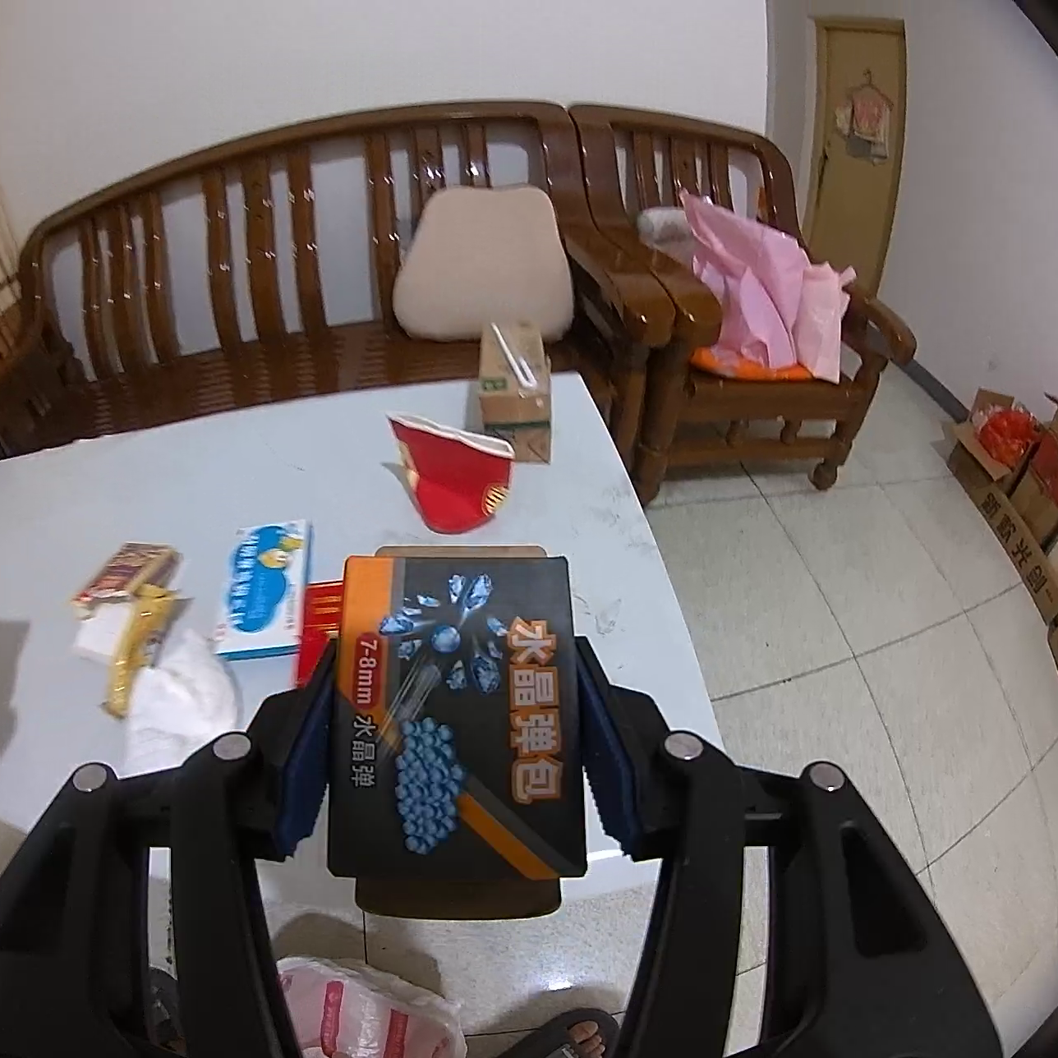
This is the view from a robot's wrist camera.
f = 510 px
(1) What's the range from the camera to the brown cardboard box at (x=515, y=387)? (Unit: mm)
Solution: 378 mm.
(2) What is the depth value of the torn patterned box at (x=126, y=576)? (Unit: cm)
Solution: 33.0 cm.
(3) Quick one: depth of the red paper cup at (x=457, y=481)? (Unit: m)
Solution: 0.360 m.
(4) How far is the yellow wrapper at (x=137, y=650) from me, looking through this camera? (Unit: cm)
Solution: 28.8 cm.
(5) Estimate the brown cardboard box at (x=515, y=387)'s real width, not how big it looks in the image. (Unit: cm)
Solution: 5.6 cm.
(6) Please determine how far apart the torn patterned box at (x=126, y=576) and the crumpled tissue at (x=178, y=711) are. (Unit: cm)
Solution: 13.8 cm.
